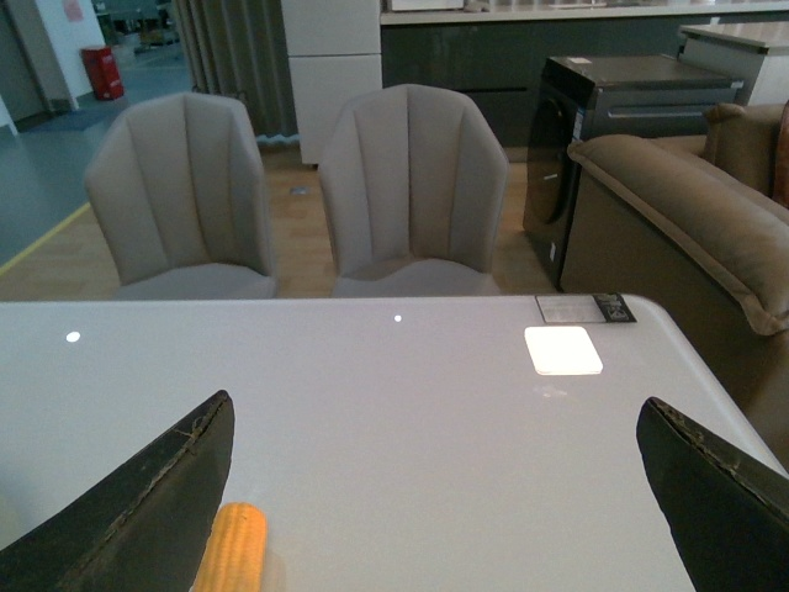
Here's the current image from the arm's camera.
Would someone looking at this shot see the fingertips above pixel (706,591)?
Yes.
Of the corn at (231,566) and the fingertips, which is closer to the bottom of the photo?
The corn at (231,566) is nearer the bottom of the photo than the fingertips.
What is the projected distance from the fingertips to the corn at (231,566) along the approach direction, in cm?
I'd say 14.2 cm.
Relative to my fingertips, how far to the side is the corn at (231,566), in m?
I'd say 0.132 m left.
